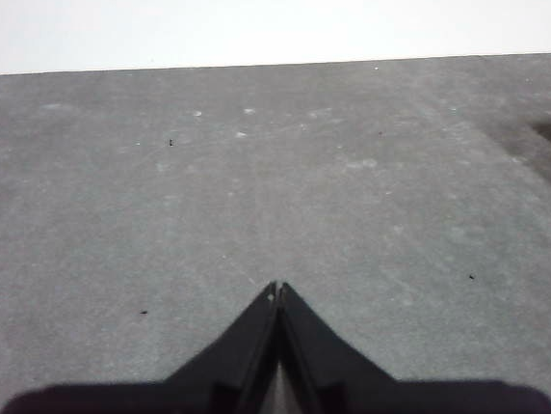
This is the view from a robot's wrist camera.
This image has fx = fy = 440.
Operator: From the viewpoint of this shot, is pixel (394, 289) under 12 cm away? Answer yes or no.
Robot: no
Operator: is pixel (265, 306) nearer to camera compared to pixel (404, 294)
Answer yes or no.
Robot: yes
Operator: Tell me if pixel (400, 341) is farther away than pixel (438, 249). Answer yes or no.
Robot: no
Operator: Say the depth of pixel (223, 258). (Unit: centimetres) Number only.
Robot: 31.4
